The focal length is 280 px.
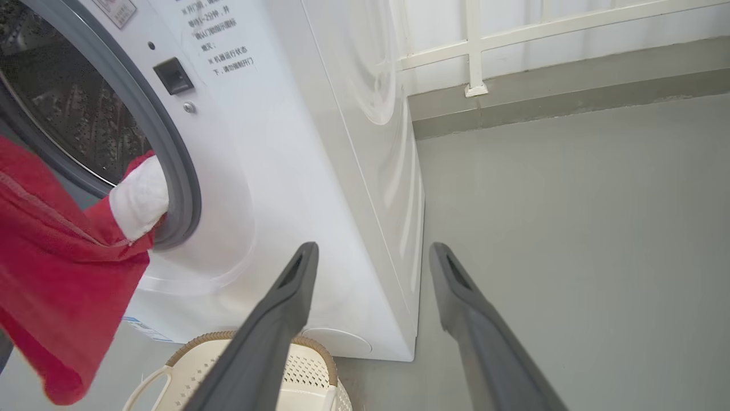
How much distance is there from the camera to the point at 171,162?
25.4 cm

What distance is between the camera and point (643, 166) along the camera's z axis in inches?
23.75

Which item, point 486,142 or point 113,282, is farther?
point 486,142

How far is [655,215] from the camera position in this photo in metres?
0.51

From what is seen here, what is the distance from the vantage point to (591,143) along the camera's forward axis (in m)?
0.71

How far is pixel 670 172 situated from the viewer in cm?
56.6

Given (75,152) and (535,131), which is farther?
(535,131)

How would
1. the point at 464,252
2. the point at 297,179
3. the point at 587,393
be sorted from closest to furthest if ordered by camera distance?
1. the point at 297,179
2. the point at 587,393
3. the point at 464,252

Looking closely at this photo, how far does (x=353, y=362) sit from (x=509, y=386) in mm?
486

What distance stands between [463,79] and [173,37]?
987mm

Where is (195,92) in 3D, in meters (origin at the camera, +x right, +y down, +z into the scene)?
(-0.127, -0.082, 0.204)

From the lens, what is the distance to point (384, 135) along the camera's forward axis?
362 millimetres

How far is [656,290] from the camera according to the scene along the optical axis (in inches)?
16.48

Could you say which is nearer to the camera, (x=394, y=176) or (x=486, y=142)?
(x=394, y=176)

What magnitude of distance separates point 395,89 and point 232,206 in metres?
0.32

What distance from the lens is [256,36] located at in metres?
0.15

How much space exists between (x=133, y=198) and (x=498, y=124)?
0.93 m

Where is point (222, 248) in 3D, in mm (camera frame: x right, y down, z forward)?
(-173, 54, 336)

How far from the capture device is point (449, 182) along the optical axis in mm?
758

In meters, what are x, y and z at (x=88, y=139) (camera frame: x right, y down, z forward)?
(-0.442, -0.101, 0.426)

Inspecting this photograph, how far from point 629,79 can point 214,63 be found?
3.480ft

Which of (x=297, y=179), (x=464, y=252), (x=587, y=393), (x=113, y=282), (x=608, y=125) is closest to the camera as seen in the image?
(x=297, y=179)

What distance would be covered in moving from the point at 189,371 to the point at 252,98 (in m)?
0.47
